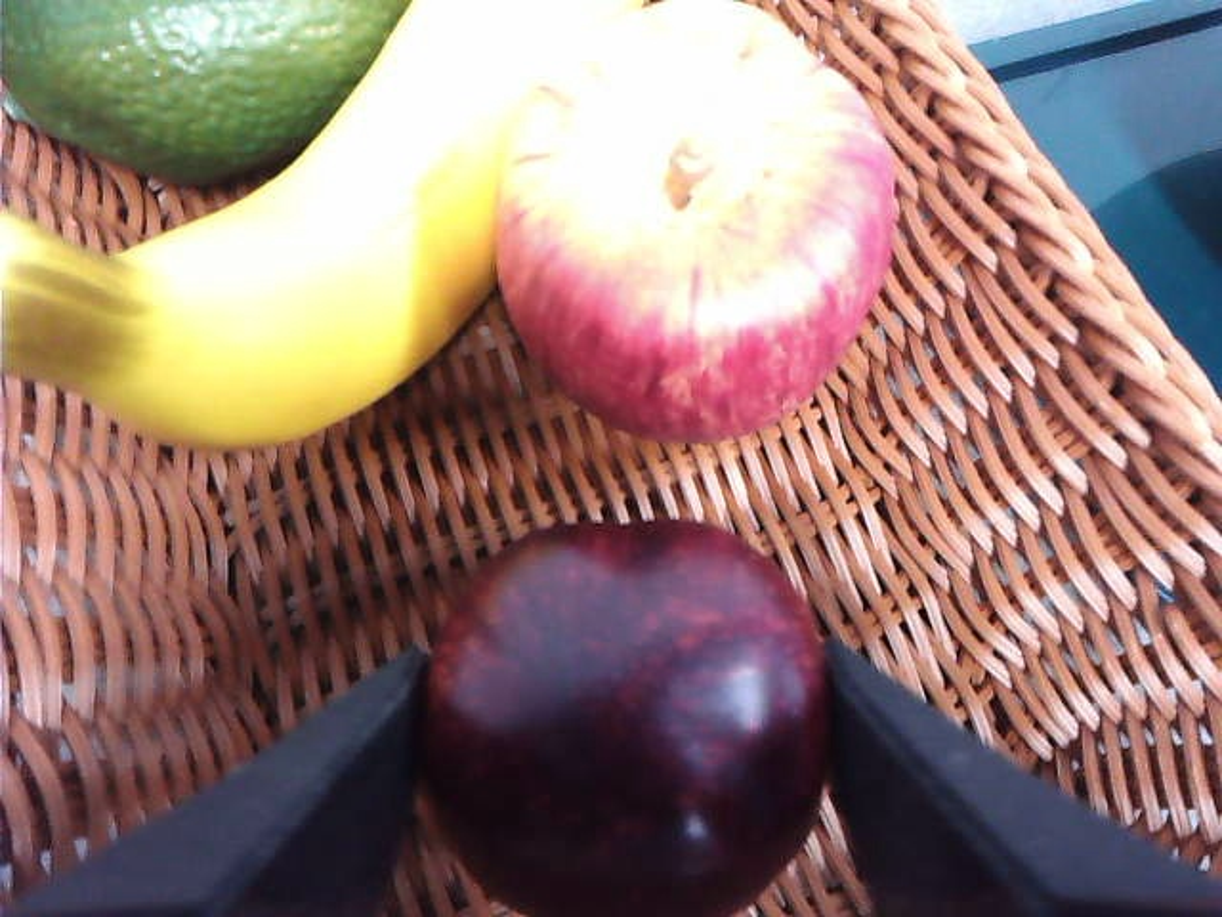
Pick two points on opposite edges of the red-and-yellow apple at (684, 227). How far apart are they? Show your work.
True span: about 6.5 cm
Endpoints: (554, 375), (826, 68)
Span in pixels = sqrt((826 - 554)^2 + (375 - 68)^2) = 410 px
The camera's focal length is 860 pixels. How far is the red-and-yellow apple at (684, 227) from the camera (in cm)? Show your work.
Depth = focal length * true span / span in pixels = 860 * 6.5 / 410 = 13.6 cm
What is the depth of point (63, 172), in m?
0.179
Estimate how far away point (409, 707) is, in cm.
11.0
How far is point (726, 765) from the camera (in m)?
0.099
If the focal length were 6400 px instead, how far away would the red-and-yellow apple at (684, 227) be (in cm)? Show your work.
Depth = focal length * true span / span in pixels = 6400 * 6.5 / 410 = 101.5 cm
